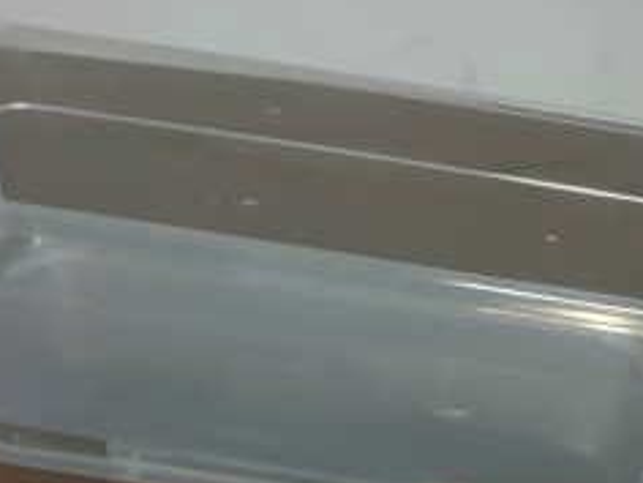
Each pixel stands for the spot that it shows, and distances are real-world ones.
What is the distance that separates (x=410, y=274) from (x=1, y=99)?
0.756 ft

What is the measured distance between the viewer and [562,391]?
0.267m

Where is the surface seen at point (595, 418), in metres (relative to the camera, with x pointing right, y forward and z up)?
(0.086, 0.270, -0.057)

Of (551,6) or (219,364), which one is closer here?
(219,364)

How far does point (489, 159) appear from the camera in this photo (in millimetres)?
376

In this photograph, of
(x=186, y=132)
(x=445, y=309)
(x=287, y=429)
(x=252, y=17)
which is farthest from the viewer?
(x=252, y=17)

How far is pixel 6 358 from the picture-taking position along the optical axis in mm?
329

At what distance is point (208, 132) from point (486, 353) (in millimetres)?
197

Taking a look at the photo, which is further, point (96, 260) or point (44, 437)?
point (44, 437)

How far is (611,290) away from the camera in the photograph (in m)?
0.372

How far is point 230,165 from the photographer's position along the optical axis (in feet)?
1.385

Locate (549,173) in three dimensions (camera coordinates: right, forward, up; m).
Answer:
(0.095, 0.363, 0.029)

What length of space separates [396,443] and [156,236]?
10.2 centimetres

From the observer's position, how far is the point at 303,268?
26.7 cm

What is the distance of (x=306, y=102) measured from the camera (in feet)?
1.302

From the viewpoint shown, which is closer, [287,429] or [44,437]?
[287,429]

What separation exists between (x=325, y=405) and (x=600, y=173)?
0.483 feet

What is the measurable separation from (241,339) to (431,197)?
0.138 m

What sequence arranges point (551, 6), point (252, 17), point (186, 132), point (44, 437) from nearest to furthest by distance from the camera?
point (44, 437)
point (186, 132)
point (551, 6)
point (252, 17)

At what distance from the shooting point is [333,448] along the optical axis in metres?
0.310

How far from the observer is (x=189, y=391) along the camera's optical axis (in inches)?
12.29

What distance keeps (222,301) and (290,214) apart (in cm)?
14.7

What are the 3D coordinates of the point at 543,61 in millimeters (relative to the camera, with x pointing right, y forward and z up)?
(145, 568, 118)
